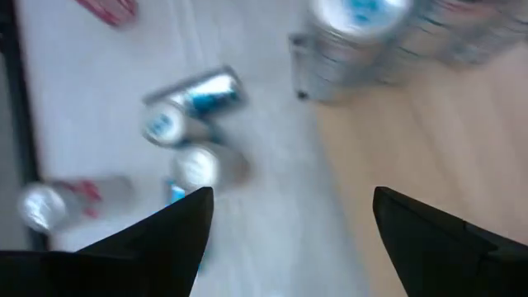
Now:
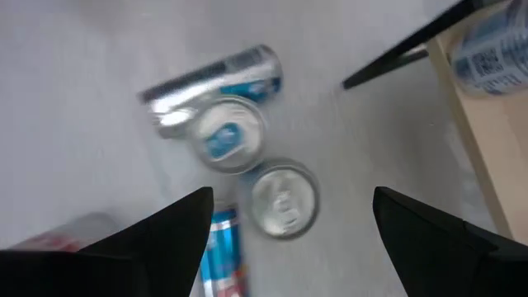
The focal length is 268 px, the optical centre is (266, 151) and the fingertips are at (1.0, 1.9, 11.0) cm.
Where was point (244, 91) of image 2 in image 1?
[205, 99]
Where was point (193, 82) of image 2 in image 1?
[173, 92]
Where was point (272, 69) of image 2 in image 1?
[229, 85]
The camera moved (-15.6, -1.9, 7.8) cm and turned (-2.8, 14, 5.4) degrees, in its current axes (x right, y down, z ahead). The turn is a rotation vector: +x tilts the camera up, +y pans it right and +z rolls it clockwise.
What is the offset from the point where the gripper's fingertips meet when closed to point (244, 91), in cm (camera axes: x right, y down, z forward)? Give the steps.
In image 1: (205, 99)
Lens distortion: small
With the camera's turn undone = (205, 99) rotated by (2.8, -14, -5.4) degrees = (123, 90)
Disparity in x = 123 − 244 = -121 px
Pixels from centre = 123 − 266 = -143 px
Depth = (focal length × move right − pixels from centre × move ahead) / disparity = (268 × (-15.6) − (-143) × 7.8) / (-121) = (-4180.8 − (-1115.4)) / (-121) = -3065.4 / (-121) = 25.3 cm
Right of the camera = (x − centre x) × depth / focal length = (244 − 266) × 25.3 / 268 = -2.1 cm
Down from the camera = (y − centre y) × depth / focal length = (91 − 151) × 25.3 / 268 = -5.7 cm
From the fingertips = (right, down, depth) − fingertips = (-2.1, -5.7, 25.3) − (1.0, 1.9, 11.0) = (-3.1, -7.6, 14.3) cm
Would closing now pinch that exact spot? no
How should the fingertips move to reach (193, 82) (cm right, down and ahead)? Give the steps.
In image 1: (173, 92)
Lens distortion: small
With the camera's turn undone = (173, 92) rotated by (2.8, -14, -5.4) degrees = (82, 83)
Disparity in x = 82 − 193 = -111 px
Pixels from centre = 82 − 266 = -184 px
Depth = (focal length × move right − pixels from centre × move ahead) / disparity = (268 × (-15.6) − (-184) × 7.8) / (-111) = (-4180.8 − (-1435.2)) / (-111) = -2745.6 / (-111) = 24.7 cm
Right of the camera = (x − centre x) × depth / focal length = (193 − 266) × 24.7 / 268 = -6.7 cm
Down from the camera = (y − centre y) × depth / focal length = (82 − 151) × 24.7 / 268 = -6.4 cm
From the fingertips = (right, down, depth) − fingertips = (-6.7, -6.4, 24.7) − (1.0, 1.9, 11.0) = (-7.7, -8.3, 13.7) cm
Would closing now pinch that exact spot? no
